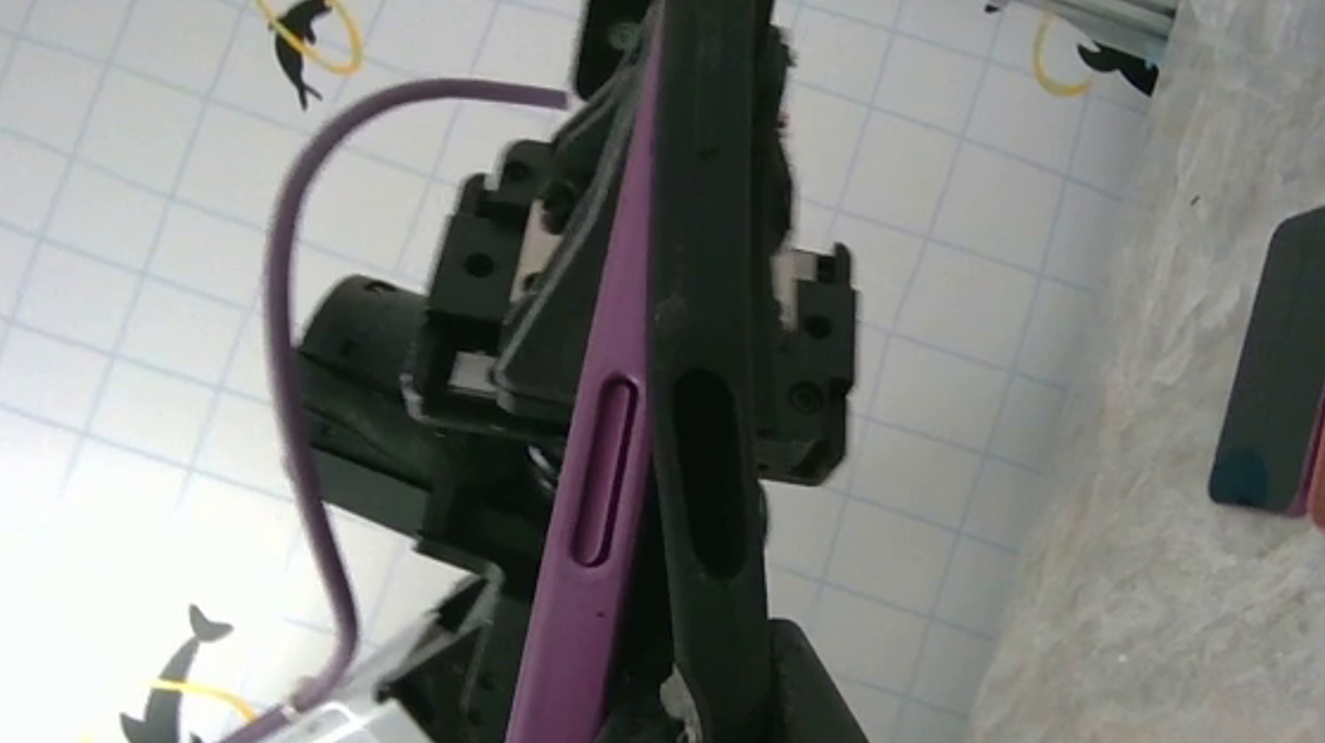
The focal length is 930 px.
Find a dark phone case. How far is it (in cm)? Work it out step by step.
Location: (1264, 456)
Edge pixels: (1253, 506), (1321, 207)
Size in the image = sqrt((1321 - 1253)^2 + (506 - 207)^2) = 307 px
Actual size ≈ 14.4 cm
Distance from the camera = focal length * actual size / size in the image = 930 * 14.4 / 307 = 43.6 cm
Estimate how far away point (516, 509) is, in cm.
29.5
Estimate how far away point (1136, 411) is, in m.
0.570
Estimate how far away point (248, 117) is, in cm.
74.6
